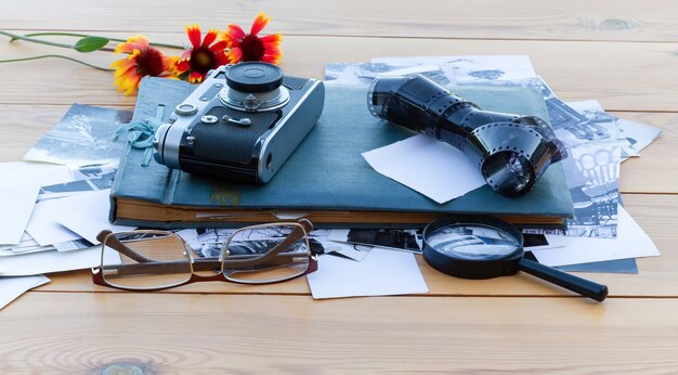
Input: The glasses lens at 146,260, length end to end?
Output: 0.053 m
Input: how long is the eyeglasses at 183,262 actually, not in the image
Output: 0.132 m
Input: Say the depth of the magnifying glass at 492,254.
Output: 0.888 m
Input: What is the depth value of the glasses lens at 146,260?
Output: 0.885 m
